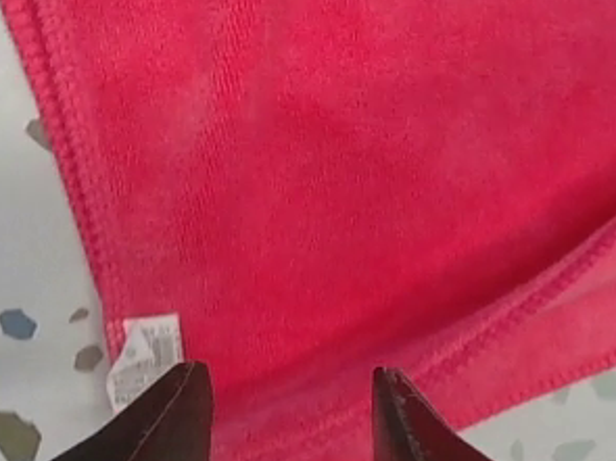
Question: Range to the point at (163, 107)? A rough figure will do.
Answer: 21 centimeters.

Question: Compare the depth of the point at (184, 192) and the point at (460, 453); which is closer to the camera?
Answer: The point at (460, 453).

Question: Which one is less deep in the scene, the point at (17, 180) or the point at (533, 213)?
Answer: The point at (17, 180).

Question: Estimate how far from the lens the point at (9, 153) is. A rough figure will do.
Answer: 21 centimeters.

